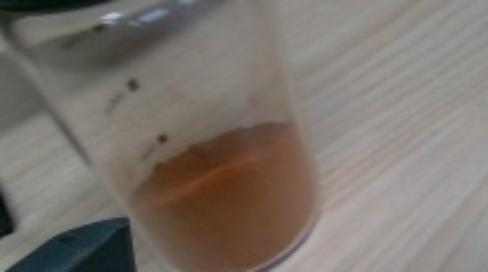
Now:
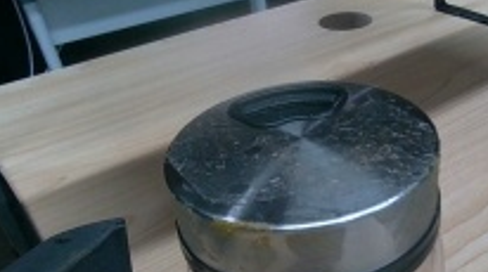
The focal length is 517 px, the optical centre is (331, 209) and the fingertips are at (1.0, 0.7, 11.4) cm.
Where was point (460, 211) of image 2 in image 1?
[375, 23]
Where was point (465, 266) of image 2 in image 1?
[375, 69]
